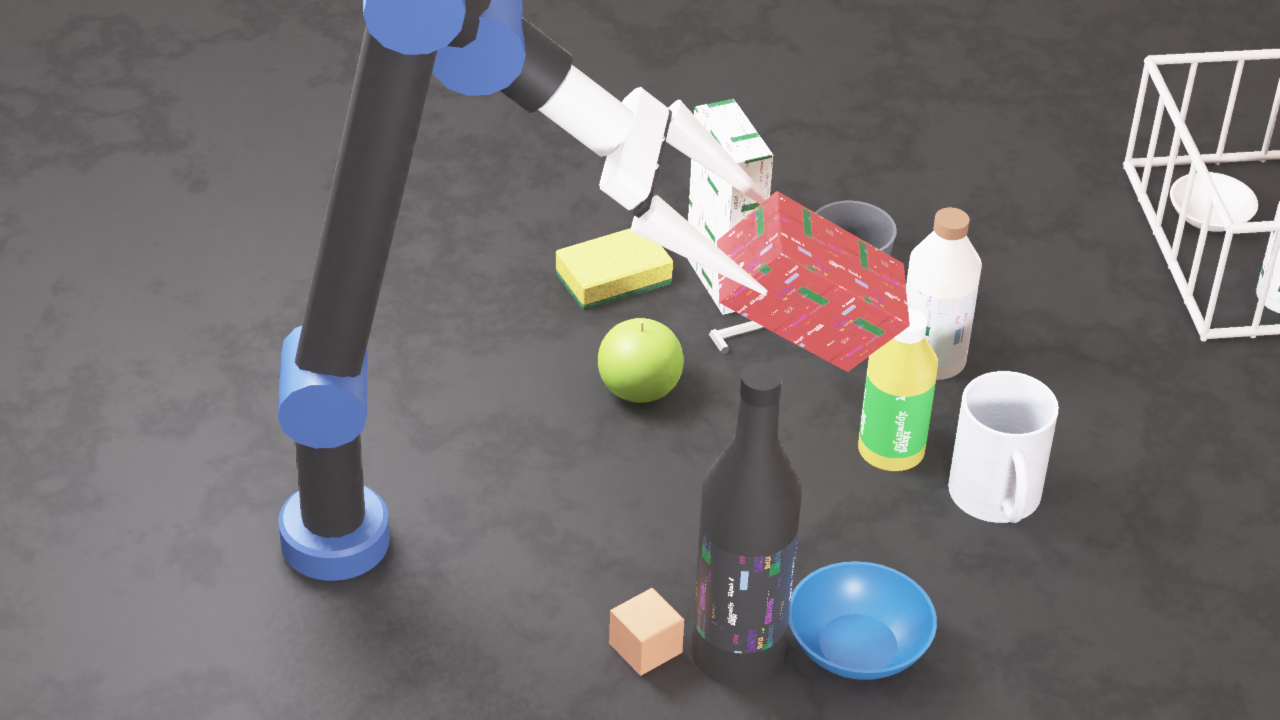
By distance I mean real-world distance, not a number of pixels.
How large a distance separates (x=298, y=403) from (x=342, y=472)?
96mm

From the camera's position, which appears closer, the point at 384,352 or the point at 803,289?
the point at 803,289

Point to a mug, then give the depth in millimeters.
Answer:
[1002,446], 2062 millimeters

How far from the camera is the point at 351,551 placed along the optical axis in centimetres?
202.7

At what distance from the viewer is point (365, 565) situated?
6.708 feet

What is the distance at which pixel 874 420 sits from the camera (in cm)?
213.6

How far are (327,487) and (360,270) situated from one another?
0.755 feet

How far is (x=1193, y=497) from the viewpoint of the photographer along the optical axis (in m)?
2.151

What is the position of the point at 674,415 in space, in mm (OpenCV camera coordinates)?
(31, 50, 2208)

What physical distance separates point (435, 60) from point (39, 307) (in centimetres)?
68.4

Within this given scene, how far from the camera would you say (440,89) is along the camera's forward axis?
8.410 feet

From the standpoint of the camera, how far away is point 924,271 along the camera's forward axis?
7.163ft

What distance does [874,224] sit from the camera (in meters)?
2.294

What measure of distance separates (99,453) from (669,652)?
0.542 m

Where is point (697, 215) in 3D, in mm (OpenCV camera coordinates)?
(54, -135, 2315)

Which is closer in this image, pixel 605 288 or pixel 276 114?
pixel 605 288

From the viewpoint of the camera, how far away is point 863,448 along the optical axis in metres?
2.169

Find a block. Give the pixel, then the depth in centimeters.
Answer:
[646,631], 196.0 centimeters

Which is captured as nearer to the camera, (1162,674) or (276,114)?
(1162,674)
